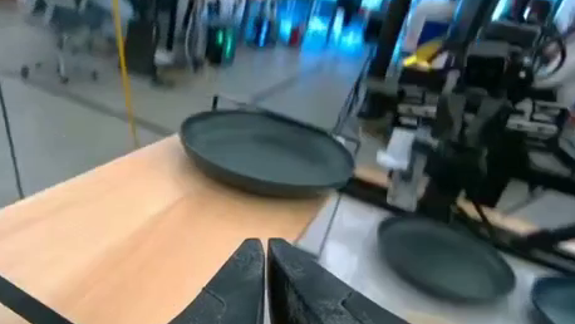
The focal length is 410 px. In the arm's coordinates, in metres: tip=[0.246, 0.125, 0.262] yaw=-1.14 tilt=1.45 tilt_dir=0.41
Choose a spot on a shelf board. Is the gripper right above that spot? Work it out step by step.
Shelf board: at (113, 245)
Going straight down, the gripper lands: below the image
Gap right in the image: about -0.073 m
Gap up in the image: about 0.145 m
Image right, in the arm's axes = (cos(yaw), sin(yaw)) = (cos(-1.14), sin(-1.14)) = (0.418, -0.909)
Image up, in the arm's axes = (-sin(yaw), cos(yaw)) = (0.909, 0.418)
Move = gap right * image right + gap up * image up = -0.073 * (0.418, -0.909) + 0.145 * (0.909, 0.418) = (0.101, 0.127) m
Goal = tip + move = (0.246, 0.125) + (0.101, 0.127) = (0.347, 0.252) m
Distance to move = sqrt(0.101^2 + 0.127^2) = 0.162 m
Lined up (within 0.02 m)? 0.162 >= 0.02, so no
